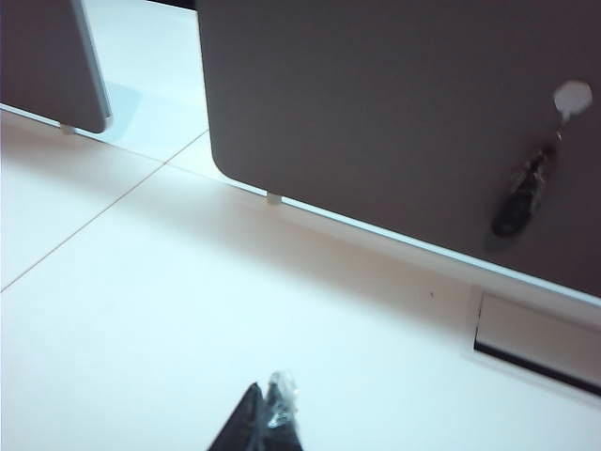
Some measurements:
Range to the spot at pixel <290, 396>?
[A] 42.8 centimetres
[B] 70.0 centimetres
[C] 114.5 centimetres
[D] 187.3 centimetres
[A] 42.8 centimetres
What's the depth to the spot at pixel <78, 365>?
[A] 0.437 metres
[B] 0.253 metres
[A] 0.437 metres
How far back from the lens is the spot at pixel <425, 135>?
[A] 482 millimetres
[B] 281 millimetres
[A] 482 millimetres
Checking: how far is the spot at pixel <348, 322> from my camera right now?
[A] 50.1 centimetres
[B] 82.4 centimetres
[A] 50.1 centimetres
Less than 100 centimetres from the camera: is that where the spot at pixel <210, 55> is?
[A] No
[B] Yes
[B] Yes
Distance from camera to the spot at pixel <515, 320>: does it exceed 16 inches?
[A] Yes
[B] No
[A] Yes
